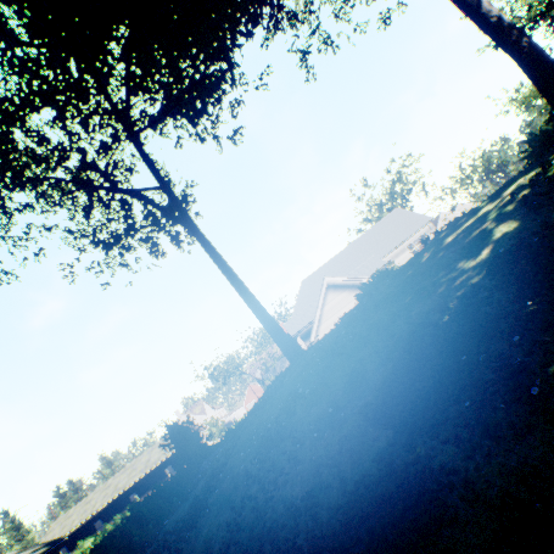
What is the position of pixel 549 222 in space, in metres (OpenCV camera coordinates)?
(3.88, -0.75, 5.77)

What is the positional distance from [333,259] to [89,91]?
3750 centimetres

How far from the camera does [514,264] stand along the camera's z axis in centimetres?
547

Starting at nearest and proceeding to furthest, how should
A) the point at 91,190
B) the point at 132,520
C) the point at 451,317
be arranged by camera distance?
the point at 451,317, the point at 132,520, the point at 91,190

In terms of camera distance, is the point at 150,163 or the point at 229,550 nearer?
the point at 229,550

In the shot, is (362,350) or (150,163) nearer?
(362,350)

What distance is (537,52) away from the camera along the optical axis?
12.3 meters

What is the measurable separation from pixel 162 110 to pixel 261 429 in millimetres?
16903

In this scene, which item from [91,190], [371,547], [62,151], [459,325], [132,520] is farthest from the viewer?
[91,190]

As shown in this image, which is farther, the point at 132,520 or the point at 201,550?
the point at 132,520

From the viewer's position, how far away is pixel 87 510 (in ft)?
137

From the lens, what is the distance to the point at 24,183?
57.8 feet

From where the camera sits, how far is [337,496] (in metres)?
4.75

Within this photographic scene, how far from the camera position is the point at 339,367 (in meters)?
7.98

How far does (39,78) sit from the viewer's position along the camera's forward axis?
54.6ft

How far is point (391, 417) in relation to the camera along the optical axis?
201 inches

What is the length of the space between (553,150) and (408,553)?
27.1 ft

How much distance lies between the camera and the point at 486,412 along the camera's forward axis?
3996mm

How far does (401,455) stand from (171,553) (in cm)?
653

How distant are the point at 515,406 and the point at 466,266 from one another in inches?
135

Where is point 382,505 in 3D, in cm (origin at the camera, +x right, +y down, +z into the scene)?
(113, 244, 395)

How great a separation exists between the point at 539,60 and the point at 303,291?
1470 inches

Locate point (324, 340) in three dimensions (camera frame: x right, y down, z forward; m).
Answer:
(1.38, 1.88, 11.24)
